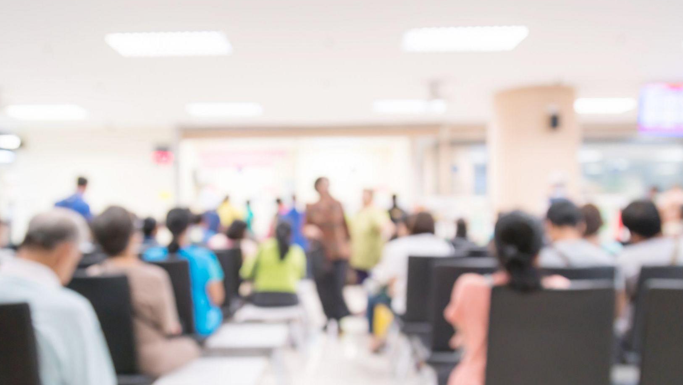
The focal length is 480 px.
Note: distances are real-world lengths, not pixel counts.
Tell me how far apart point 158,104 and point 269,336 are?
599 centimetres

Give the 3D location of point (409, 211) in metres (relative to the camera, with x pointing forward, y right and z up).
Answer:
(7.87, 1.12, -0.32)

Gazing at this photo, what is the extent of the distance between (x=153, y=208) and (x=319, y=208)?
6504mm

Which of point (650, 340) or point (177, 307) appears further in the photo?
point (177, 307)

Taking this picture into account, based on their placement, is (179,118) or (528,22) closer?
(528,22)

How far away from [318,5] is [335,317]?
2839 millimetres

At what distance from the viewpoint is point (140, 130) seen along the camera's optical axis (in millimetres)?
10151

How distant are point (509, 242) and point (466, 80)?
5.04 meters

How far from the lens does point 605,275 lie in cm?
227

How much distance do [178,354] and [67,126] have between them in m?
9.36

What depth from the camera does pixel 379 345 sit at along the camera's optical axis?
13.6 ft

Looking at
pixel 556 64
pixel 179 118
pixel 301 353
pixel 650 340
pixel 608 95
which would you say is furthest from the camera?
pixel 179 118

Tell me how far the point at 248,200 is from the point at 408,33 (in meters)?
5.05

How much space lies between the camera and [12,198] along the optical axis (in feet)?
34.0

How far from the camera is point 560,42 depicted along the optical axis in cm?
468

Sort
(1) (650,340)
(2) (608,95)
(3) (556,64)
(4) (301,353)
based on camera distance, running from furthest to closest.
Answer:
(2) (608,95)
(3) (556,64)
(4) (301,353)
(1) (650,340)

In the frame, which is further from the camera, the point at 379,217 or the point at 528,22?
the point at 379,217

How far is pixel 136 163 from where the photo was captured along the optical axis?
10221 mm

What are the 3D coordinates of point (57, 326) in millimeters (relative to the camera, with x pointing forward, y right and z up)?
(1320, -789, -373)

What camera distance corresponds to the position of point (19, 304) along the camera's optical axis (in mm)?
1211

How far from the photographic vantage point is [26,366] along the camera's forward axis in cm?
126

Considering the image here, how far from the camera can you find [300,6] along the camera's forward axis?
3.76m

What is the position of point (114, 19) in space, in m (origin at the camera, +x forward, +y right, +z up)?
(3.98, -1.86, 1.41)
